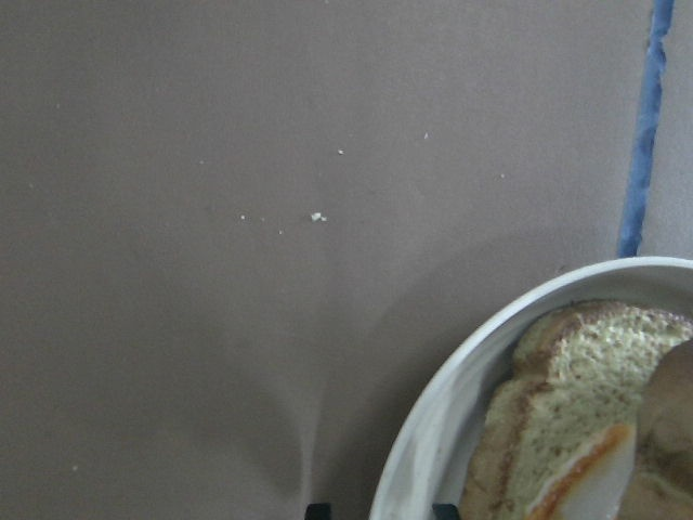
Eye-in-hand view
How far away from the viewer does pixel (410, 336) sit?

17.8 centimeters

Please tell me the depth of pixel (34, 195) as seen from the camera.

15.6 centimeters

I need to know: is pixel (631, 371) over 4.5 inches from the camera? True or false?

true

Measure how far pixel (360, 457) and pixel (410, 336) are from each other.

4.5 centimeters

